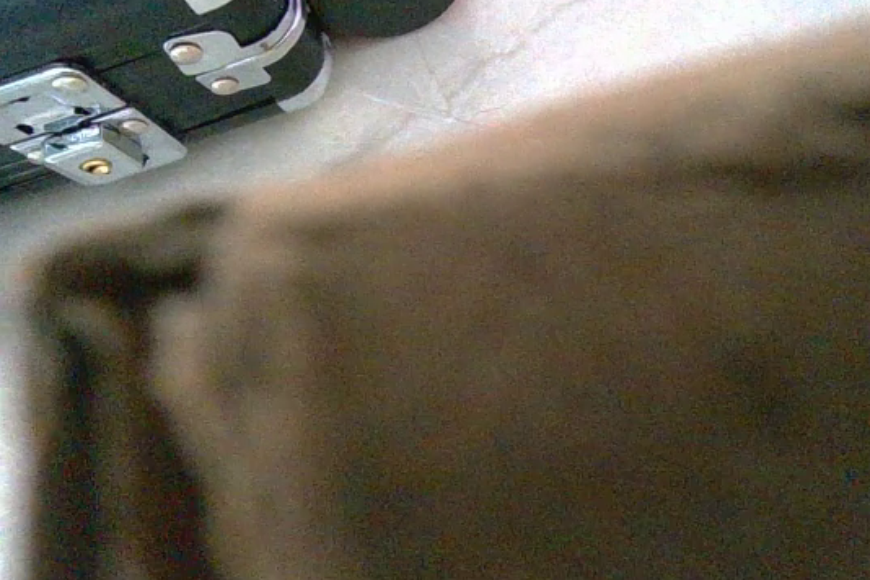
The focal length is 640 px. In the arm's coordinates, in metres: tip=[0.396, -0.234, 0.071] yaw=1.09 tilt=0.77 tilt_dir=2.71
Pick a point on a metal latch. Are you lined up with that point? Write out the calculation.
Metal latch: at (61, 118)
Going straight down, the gripper lands at: (525, 465)
Error right in the picture: about -0.092 m
Error up in the picture: about 0.067 m
Picture right, in the arm's axes = (cos(yaw), sin(yaw)) = (cos(1.09), sin(1.09)) = (0.462, 0.887)
Picture up, in the arm's axes = (-sin(yaw), cos(yaw)) = (-0.887, 0.462)
Move = error right * picture right + error up * picture up = -0.092 * (0.462, 0.887) + 0.067 * (-0.887, 0.462) = (-0.102, -0.051) m
Target = tip + move = (0.396, -0.234) + (-0.102, -0.051) = (0.294, -0.285) m
Length of the move = sqrt((-0.102)^2 + (-0.051)^2) = 0.114 m
Lined up (within 0.02 m)? 0.114 >= 0.02, so no
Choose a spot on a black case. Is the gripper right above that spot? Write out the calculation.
Black case: at (155, 28)
Going straight down, the gripper lands at: (525, 465)
Error right in the picture: about -0.066 m
Error up in the picture: about 0.077 m
Picture right, in the arm's axes = (cos(yaw), sin(yaw)) = (cos(1.09), sin(1.09)) = (0.462, 0.887)
Picture up, in the arm's axes = (-sin(yaw), cos(yaw)) = (-0.887, 0.462)
Move = error right * picture right + error up * picture up = -0.066 * (0.462, 0.887) + 0.077 * (-0.887, 0.462) = (-0.099, -0.023) m
Target = tip + move = (0.396, -0.234) + (-0.099, -0.023) = (0.297, -0.257) m
Length of the move = sqrt((-0.099)^2 + (-0.023)^2) = 0.102 m
Lined up (within 0.02 m)? 0.102 >= 0.02, so no
